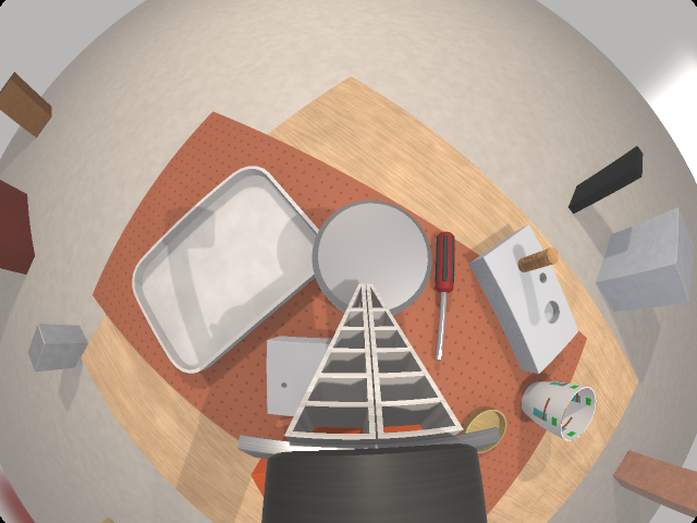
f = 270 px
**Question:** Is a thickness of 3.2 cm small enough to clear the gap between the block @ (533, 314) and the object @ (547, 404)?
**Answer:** no

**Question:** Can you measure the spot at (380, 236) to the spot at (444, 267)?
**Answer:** 11.9 cm

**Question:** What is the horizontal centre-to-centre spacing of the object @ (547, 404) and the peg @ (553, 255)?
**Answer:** 16.4 cm

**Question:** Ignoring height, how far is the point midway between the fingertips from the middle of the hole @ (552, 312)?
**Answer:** 21.4 cm

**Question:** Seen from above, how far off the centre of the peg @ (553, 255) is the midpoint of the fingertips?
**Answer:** 17.6 cm

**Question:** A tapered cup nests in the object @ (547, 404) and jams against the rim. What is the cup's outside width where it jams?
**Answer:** 5.5 cm

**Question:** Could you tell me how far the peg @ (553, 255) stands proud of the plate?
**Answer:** 4.8 cm

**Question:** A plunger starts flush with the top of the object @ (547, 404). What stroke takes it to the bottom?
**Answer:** 7.1 cm

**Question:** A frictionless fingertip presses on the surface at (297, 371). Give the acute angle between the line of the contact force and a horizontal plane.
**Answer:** 90 deg

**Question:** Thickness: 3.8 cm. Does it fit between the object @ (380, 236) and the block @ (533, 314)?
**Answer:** yes

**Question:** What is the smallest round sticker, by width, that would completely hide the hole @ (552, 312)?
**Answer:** 2.5 cm

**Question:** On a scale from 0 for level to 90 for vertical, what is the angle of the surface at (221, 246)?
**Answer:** 0 deg

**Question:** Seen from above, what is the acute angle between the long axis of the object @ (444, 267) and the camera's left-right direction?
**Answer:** 84 deg

